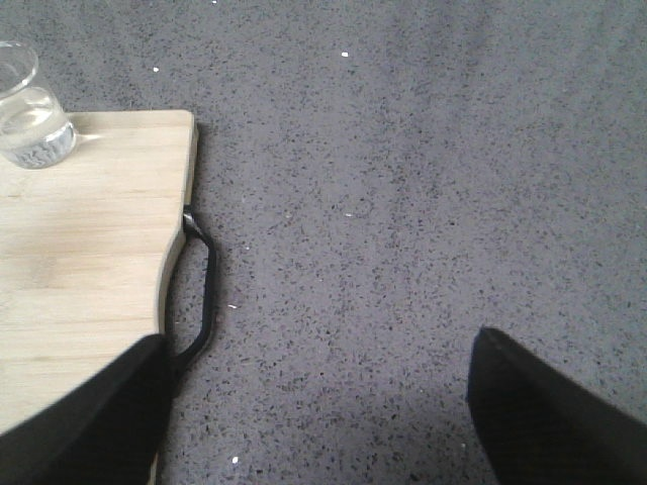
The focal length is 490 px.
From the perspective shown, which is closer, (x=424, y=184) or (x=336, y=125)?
(x=424, y=184)

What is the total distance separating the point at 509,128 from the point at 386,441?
24.2 centimetres

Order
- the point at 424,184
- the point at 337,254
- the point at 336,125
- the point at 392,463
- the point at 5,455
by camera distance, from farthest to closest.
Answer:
the point at 336,125 > the point at 424,184 > the point at 337,254 > the point at 392,463 > the point at 5,455

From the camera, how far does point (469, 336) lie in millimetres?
278

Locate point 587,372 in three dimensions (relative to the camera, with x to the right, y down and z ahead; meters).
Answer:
(0.140, 0.075, 0.268)

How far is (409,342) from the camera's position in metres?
0.275

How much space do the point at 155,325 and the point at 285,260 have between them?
8.4 cm

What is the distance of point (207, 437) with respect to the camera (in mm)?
246

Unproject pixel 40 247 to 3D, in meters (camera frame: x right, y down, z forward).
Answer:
(-0.163, 0.009, 0.284)

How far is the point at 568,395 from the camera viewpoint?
0.276 feet

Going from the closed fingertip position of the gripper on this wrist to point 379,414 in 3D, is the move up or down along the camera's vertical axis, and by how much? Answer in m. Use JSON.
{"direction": "down", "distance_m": 0.061}

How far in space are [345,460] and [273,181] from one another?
0.180m

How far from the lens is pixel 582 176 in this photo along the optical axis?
344 millimetres

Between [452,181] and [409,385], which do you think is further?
[452,181]

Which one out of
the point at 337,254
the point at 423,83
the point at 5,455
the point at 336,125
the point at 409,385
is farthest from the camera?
the point at 423,83

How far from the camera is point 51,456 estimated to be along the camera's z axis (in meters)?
0.068

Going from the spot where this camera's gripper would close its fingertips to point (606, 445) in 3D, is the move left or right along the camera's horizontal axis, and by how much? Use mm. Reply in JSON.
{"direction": "right", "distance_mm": 38}

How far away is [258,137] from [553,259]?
8.46 inches

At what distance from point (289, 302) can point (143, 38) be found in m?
0.280

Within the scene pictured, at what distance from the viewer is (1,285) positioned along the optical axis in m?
0.270

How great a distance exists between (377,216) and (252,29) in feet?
0.730

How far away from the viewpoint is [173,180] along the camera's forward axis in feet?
1.027

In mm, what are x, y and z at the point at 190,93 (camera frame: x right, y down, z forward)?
(-106, -107, 386)

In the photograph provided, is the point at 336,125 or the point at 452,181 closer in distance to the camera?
the point at 452,181

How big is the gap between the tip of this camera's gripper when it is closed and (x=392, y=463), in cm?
15.1

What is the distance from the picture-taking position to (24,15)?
43.9 centimetres

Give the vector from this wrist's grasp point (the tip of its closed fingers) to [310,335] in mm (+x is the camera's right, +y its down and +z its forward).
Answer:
(-10, 26, 159)
